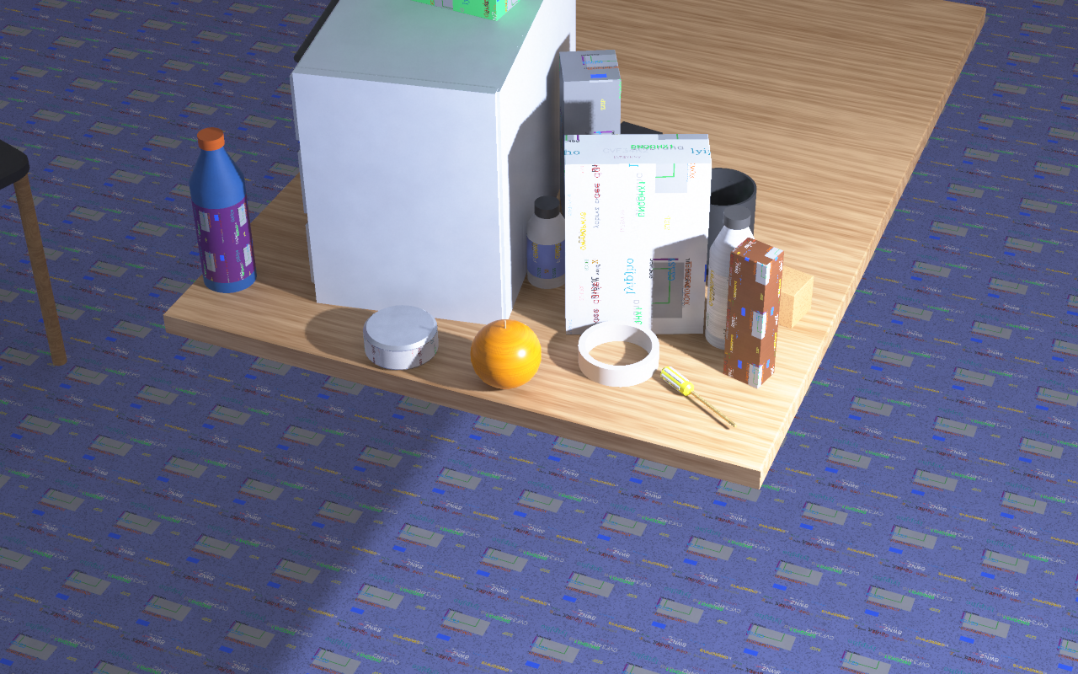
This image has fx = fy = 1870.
Estimate depth: the screwdriver at x=687, y=388. Round it.
Somewhere near 207 cm.
Quick sanity check: the box at x=753, y=312 more than 300 cm out from the camera? Reply YES or NO.
NO
Please verify whether the lens is less than 400 cm from the bottle at x=221, y=216. Reply YES or NO.
YES
i need the depth for the point at x=50, y=468
Round it.
The depth is 340 cm.
What's the depth to the point at x=396, y=399? Round it.
354 cm or so.
Give the depth of the point at x=557, y=189 relative to the camera. Round it.
241 cm or so.
